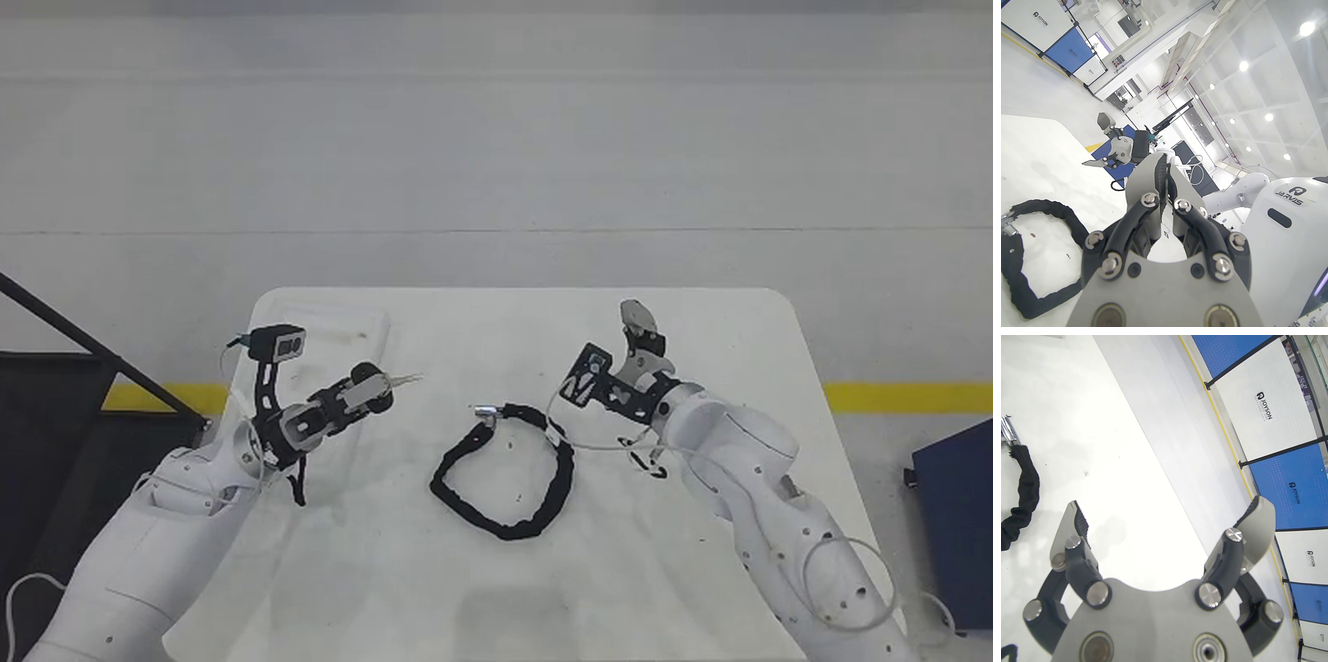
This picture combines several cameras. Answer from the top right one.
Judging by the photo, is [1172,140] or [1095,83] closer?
[1095,83]

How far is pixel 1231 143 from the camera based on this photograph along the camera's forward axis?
22.383 ft

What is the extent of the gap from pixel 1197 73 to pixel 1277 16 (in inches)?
151.82

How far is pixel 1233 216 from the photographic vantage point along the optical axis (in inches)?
205.54

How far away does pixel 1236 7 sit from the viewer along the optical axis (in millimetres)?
3020

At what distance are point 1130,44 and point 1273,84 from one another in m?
4.26

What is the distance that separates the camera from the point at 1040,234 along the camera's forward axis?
0.28 metres

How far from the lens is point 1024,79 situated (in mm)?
1974

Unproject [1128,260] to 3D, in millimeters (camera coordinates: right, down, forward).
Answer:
(-16, 42, 63)

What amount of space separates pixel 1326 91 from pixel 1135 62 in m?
4.87

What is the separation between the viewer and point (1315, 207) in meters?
0.29

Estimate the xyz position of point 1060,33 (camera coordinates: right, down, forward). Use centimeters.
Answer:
(-223.1, -279.0, 300.3)

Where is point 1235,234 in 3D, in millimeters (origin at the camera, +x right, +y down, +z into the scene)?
(37, 36, 73)

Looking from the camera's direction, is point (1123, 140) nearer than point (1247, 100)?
Yes

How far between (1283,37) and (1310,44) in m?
0.52

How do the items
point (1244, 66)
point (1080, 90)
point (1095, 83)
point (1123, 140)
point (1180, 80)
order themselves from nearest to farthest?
point (1123, 140) < point (1244, 66) < point (1080, 90) < point (1095, 83) < point (1180, 80)

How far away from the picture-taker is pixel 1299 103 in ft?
10.16

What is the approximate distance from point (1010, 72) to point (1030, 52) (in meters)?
1.66

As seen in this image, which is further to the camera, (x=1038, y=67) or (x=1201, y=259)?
(x=1038, y=67)

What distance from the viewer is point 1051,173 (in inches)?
16.68

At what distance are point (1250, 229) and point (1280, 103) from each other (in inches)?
175.31

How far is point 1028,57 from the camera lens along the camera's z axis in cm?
257.7

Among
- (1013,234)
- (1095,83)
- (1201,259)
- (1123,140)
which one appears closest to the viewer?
(1201,259)
